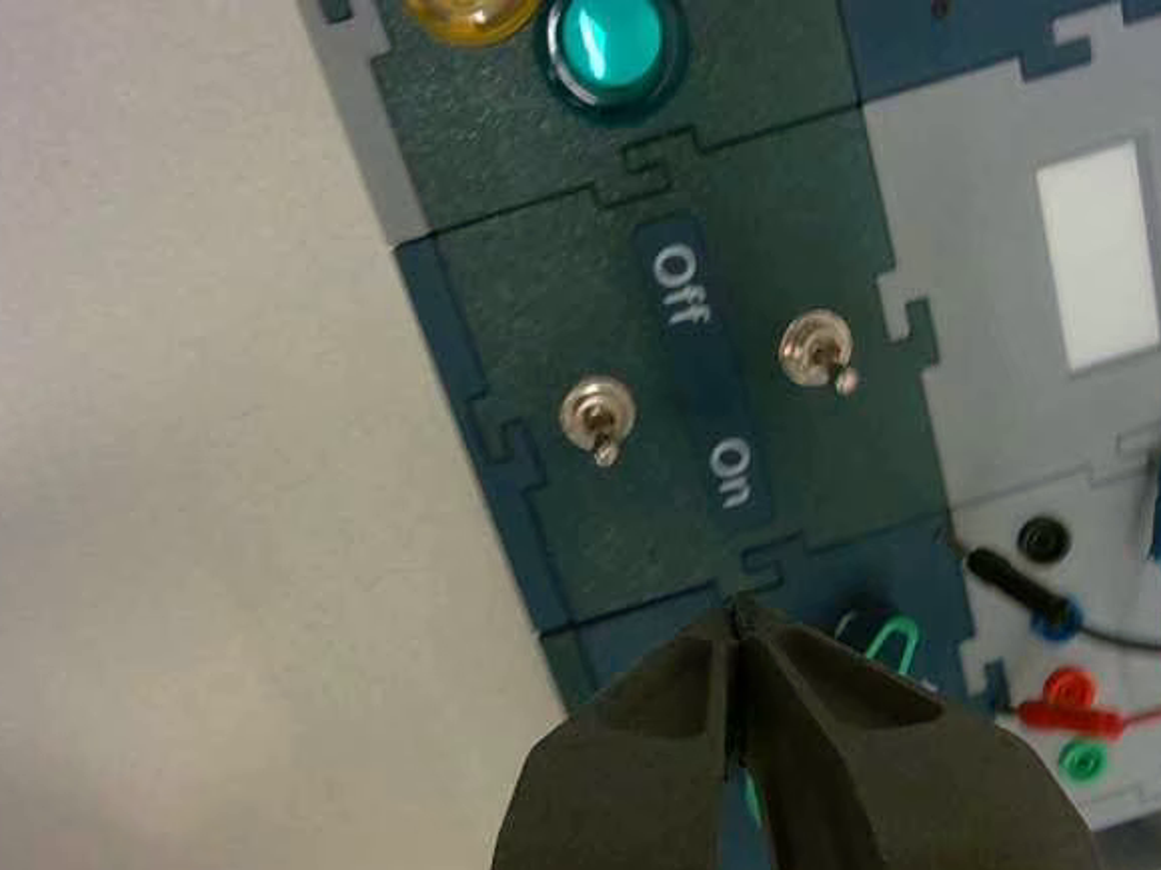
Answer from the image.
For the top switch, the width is 17 millimetres.
